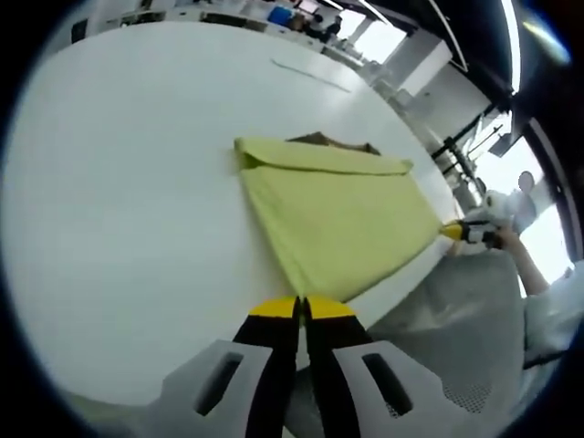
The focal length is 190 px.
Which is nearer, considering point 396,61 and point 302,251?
point 302,251

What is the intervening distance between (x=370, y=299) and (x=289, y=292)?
88 millimetres

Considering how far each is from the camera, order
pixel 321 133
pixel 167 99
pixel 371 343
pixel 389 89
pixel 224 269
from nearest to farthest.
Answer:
pixel 371 343
pixel 224 269
pixel 167 99
pixel 321 133
pixel 389 89

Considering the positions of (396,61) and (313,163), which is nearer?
(313,163)

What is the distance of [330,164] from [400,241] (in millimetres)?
136

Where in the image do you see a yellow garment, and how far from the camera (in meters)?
[342,213], 0.197 meters

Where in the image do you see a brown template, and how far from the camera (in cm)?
(327, 140), 27.3 cm

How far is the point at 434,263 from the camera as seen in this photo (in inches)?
10.73

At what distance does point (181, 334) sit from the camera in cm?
8.8

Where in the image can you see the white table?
(119, 172)

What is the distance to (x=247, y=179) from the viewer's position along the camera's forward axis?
169 mm

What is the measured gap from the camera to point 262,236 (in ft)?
0.497

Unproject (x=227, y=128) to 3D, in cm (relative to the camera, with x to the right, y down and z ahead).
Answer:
(-8.2, -9.9, 19.5)

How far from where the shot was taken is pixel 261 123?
0.226m

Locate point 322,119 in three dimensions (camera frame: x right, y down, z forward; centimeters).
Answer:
(4.1, -17.2, 31.7)

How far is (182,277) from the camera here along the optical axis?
0.351 feet

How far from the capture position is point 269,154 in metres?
0.185

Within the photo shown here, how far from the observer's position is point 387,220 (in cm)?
23.7

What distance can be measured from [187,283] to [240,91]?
276 millimetres

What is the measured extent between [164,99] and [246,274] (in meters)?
0.236
